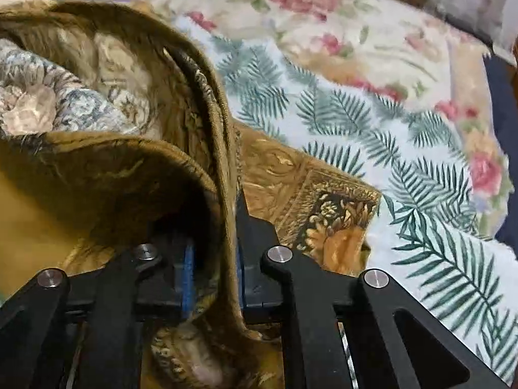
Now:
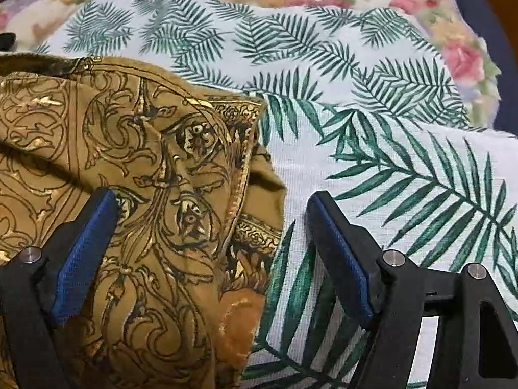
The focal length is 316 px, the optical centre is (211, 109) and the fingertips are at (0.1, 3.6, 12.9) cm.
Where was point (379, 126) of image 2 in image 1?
[430, 221]
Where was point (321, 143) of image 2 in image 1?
[392, 223]
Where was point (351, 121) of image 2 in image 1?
[413, 213]
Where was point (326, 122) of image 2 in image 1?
[398, 210]
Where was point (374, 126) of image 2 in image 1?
[426, 220]
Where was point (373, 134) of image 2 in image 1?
[425, 225]
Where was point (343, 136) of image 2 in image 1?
[406, 222]
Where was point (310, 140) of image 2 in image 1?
[386, 220]
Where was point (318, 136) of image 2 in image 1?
[391, 218]
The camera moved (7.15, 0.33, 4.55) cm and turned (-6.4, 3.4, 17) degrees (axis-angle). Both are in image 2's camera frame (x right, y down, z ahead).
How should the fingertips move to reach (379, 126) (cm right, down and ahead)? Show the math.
In image 1: (430, 221)
Lens distortion: too large to triangulate
Estimated depth ≈ 13.8 cm
Right of the camera ≈ 8.2 cm
Down from the camera ≈ 0.8 cm
From the fingertips = (right, down, depth) - fingertips = (8.2, 0.8, 13.8) - (0.1, 3.6, 12.9) = (8.1, -2.8, 0.9) cm
Would the fingertips close on that exact spot? no
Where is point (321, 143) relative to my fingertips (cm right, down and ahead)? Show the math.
In image 1: (392, 223)
Lens distortion: too large to triangulate
Estimated depth ≈ 13.9 cm
Right of the camera ≈ 5.1 cm
Down from the camera ≈ 1.6 cm
From the fingertips = (right, down, depth) - fingertips = (5.1, 1.6, 13.9) - (0.1, 3.6, 12.9) = (5.0, -2.0, 1.0) cm
Would the fingertips close on that exact spot? maybe
